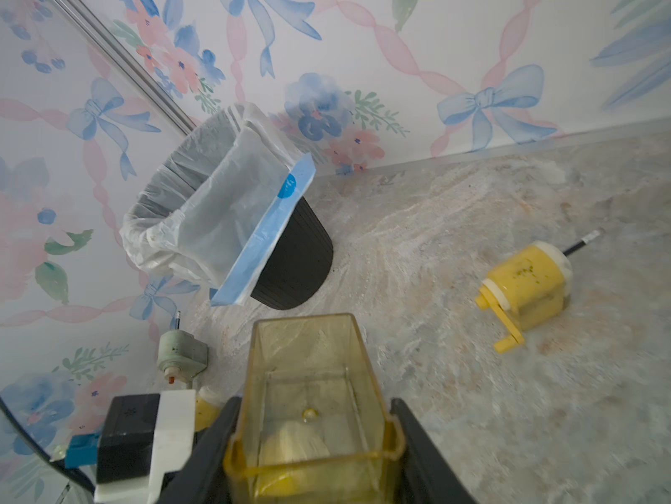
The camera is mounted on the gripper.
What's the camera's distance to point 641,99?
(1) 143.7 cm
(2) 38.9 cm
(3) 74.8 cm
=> 2
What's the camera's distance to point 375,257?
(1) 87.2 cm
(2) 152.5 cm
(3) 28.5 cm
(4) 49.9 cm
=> 4
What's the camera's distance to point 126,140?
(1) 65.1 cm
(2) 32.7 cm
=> 1
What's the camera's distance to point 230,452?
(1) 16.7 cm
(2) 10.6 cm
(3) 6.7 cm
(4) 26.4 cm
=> 3
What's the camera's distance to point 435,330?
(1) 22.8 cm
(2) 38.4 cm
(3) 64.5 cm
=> 2
